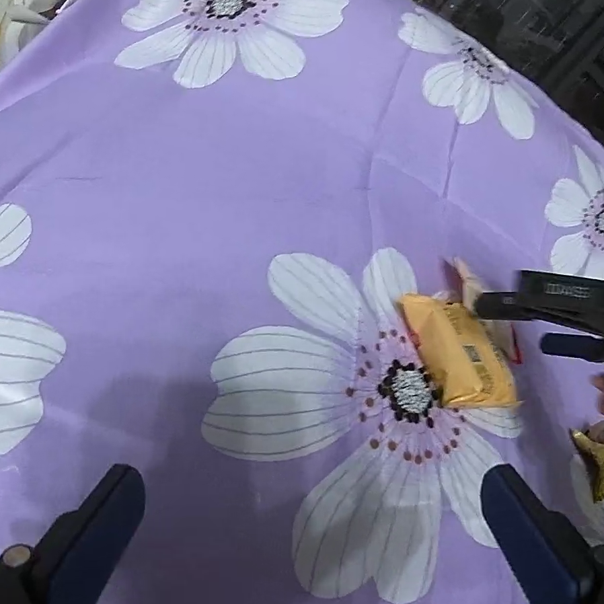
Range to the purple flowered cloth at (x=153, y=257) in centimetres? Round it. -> 21
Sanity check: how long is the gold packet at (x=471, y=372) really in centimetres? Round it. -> 8
